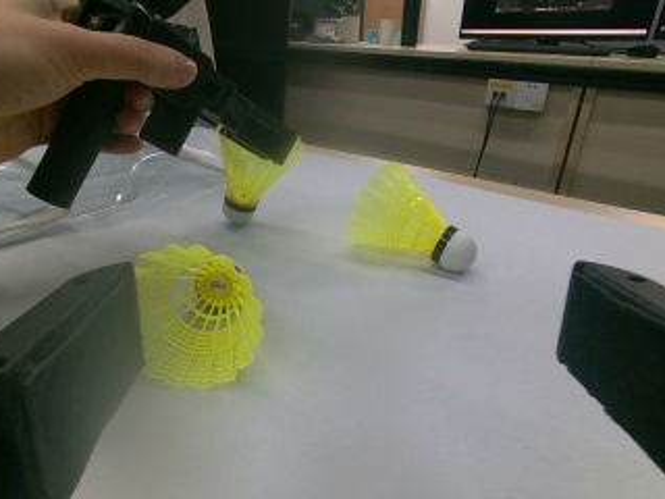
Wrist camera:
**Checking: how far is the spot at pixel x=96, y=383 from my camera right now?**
7 cm, roughly.

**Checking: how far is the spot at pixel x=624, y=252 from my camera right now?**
34 cm, roughly.

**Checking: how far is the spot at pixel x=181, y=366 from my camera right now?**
20 cm, roughly.

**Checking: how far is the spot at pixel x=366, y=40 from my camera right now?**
199 cm, roughly.

